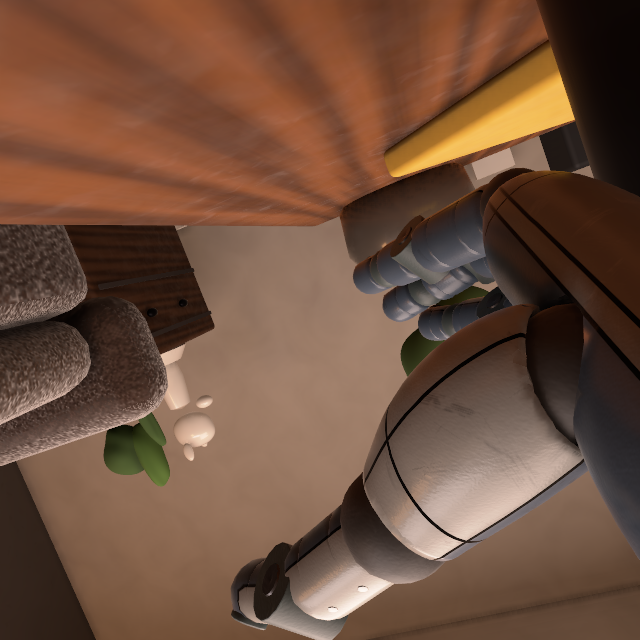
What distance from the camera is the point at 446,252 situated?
0.483 ft

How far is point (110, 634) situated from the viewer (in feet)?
12.909

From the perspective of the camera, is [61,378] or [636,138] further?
[61,378]

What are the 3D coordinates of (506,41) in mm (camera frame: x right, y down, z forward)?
(113, -169, 327)

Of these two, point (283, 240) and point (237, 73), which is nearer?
point (237, 73)

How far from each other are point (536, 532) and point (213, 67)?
354.4cm

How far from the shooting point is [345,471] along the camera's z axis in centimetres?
336.8

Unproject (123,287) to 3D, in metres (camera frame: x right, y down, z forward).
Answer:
(-0.797, -0.132, 2.182)

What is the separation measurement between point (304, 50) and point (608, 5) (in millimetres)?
117

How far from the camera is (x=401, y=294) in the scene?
203 mm

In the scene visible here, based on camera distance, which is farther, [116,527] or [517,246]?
[116,527]

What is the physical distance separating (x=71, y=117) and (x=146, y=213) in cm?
21.6

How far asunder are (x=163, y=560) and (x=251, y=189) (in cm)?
385.3

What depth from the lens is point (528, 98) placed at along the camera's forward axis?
1.255 feet

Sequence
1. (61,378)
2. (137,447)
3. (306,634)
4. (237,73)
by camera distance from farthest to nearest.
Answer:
(137,447), (61,378), (237,73), (306,634)

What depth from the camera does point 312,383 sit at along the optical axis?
3312 millimetres

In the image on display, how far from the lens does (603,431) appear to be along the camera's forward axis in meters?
0.066

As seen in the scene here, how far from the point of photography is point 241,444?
11.399 feet

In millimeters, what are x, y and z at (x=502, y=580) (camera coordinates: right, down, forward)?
(1116, 1593, 3290)

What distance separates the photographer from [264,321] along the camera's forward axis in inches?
130.11

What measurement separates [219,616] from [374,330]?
230.3 cm

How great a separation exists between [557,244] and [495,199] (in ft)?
0.100

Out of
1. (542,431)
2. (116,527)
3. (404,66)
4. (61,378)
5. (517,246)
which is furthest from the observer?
(116,527)
